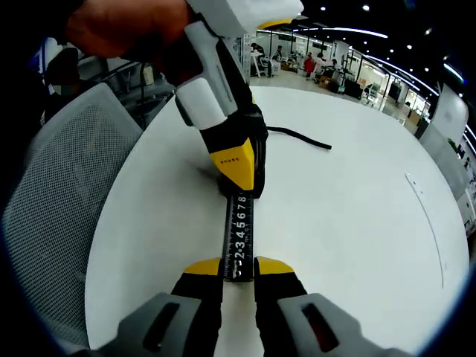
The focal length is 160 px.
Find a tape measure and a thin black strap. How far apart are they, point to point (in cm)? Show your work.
Tape measure: pixel (239, 230), depth: about 13.2 cm
Thin black strap: pixel (285, 130), depth: about 26.3 cm
Offset in the image plane: about 15.8 cm
Depth offset = 26.3 - 13.2 = 13.1 cm
Straight-line distance = sqrt(offset in the image plane^2 + depth offset^2) = sqrt(15.8^2 + 13.1^2) = 20.5 cm
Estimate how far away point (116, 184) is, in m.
0.186
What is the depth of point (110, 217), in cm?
14.9
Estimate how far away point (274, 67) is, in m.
3.464
